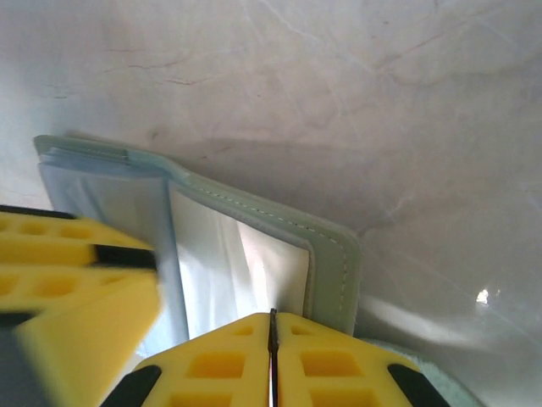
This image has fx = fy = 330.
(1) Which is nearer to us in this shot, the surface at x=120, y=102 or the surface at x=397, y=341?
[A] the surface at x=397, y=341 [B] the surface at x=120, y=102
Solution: A
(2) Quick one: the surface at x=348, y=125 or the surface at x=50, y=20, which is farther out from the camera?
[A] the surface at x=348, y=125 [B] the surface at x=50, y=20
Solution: B
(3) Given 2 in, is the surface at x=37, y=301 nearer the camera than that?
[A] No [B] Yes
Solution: A
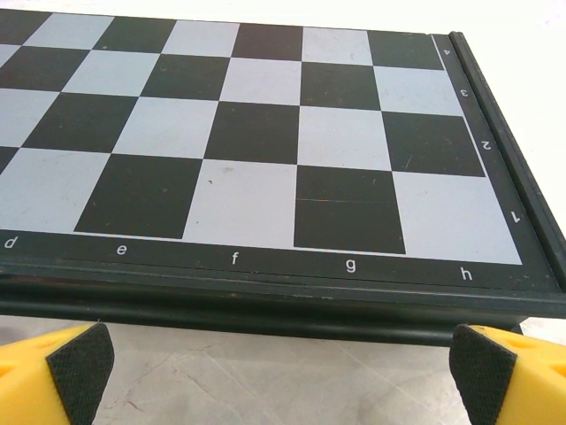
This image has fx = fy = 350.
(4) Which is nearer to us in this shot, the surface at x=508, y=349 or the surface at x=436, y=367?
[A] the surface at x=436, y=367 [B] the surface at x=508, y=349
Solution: B
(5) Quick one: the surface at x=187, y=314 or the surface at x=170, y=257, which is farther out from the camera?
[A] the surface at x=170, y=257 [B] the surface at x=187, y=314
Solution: B
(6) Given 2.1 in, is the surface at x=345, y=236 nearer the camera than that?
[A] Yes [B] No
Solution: B
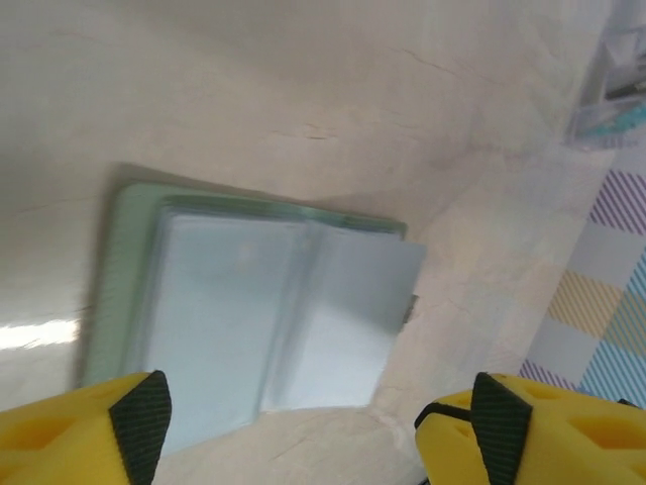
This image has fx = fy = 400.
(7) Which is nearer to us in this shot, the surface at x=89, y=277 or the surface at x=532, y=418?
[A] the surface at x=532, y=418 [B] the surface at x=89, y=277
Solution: A
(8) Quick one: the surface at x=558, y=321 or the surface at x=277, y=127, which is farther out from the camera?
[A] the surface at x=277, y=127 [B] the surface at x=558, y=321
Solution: B
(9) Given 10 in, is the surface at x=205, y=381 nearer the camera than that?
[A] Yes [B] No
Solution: A
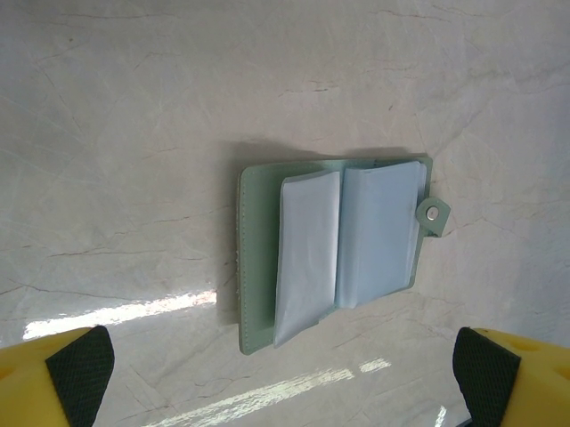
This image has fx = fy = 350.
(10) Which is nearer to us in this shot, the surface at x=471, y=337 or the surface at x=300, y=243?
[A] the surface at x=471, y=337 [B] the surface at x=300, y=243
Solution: A
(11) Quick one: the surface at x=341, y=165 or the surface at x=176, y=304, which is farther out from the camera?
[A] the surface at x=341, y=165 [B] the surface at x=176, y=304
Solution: A
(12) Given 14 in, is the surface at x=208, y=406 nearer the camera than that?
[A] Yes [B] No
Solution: A
